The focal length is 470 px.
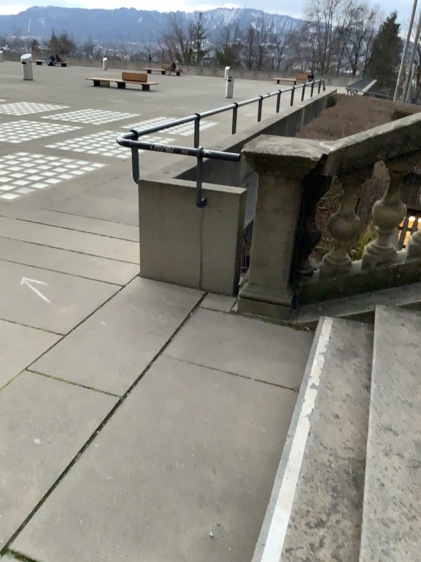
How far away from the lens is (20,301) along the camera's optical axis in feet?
10.6

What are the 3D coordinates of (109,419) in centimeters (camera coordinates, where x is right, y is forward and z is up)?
(-48, 226, -70)

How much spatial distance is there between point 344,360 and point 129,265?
1.95 m

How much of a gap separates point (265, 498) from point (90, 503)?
70cm

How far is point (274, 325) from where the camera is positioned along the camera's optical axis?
3178 millimetres

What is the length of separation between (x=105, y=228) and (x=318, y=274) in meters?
2.24

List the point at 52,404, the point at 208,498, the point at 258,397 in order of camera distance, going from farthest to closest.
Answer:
the point at 258,397, the point at 52,404, the point at 208,498

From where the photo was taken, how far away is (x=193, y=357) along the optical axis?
278cm

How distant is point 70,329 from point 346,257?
1.89 metres

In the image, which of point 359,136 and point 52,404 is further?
point 359,136

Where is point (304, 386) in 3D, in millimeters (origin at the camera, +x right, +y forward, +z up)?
(488, 2398, -571)

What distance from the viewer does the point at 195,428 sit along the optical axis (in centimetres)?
225

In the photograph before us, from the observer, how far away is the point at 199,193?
3.23 m

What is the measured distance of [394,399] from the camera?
81.7 inches

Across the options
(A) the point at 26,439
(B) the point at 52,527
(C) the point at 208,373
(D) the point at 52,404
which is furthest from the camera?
(C) the point at 208,373

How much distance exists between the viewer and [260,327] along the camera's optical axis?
3.15m

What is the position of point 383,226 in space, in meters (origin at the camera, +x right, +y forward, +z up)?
(1.12, 3.01, 0.31)

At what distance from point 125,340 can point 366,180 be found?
71.0 inches

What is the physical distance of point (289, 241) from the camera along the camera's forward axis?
302 cm

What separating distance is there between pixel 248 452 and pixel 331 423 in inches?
15.9

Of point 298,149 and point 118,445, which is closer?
point 118,445

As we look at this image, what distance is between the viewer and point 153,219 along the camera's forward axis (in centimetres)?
347

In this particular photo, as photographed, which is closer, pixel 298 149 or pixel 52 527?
pixel 52 527
